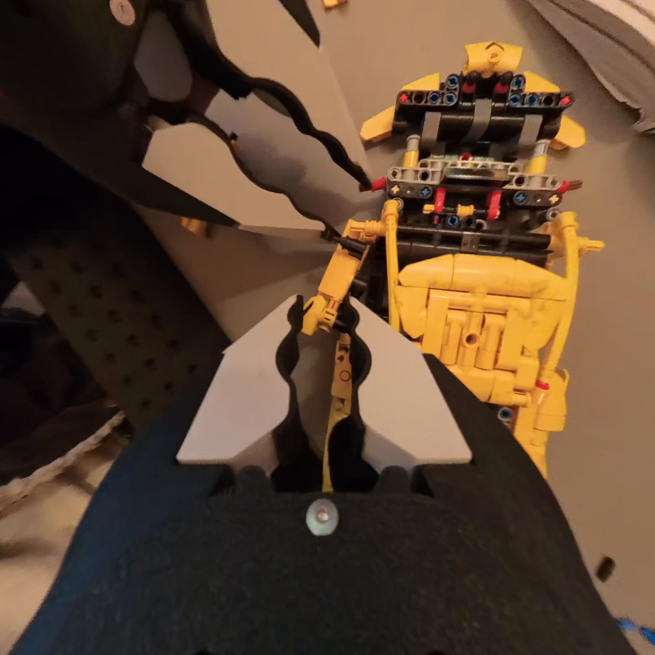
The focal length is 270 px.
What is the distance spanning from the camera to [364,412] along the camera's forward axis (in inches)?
2.89

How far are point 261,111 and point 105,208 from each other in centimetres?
12.6

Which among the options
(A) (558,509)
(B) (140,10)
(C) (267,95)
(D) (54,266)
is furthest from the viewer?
(D) (54,266)

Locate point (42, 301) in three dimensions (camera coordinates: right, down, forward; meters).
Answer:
(-0.207, -0.019, 0.199)

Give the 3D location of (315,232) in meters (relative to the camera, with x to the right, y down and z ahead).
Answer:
(-0.007, -0.051, 0.148)

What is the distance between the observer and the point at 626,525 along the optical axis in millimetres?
182

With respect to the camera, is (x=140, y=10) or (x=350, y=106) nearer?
(x=140, y=10)

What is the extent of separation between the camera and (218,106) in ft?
0.604

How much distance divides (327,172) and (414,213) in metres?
0.067

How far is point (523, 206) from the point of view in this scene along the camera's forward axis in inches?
5.66

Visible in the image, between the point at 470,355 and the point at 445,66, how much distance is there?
0.174 m

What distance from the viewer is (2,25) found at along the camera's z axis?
70 millimetres

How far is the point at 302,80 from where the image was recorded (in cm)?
10.8

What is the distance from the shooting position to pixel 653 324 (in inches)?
6.53

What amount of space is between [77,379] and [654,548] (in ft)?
1.420

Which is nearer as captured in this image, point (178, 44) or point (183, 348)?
point (178, 44)

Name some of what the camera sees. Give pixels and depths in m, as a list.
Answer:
- yellow-and-black brick model (475, 319): 0.116 m

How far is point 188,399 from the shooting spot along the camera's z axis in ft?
0.254
